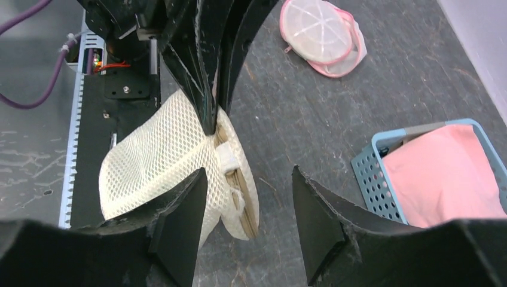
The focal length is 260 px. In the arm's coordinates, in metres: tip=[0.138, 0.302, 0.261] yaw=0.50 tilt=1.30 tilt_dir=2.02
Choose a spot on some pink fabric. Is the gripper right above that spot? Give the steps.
Pink fabric: at (439, 170)
Spot straight below the gripper: (237, 194)
Gap right in the picture ~ 0.306 m
Gap up in the picture ~ 0.069 m
Picture right, in the arm's axes = (cos(yaw), sin(yaw)) = (cos(0.50), sin(0.50)) = (0.878, 0.479)
Picture up, in the arm's axes = (-sin(yaw), cos(yaw)) = (-0.479, 0.878)
Move = gap right * picture right + gap up * picture up = 0.306 * (0.878, 0.479) + 0.069 * (-0.479, 0.878) = (0.236, 0.207) m
New position = tip + move = (0.138, 0.302) + (0.236, 0.207) = (0.374, 0.509) m
Length of the move = sqrt(0.236**2 + 0.207**2) = 0.314 m
Lined up (within 0.02 m)? 0.314 >= 0.02, so no
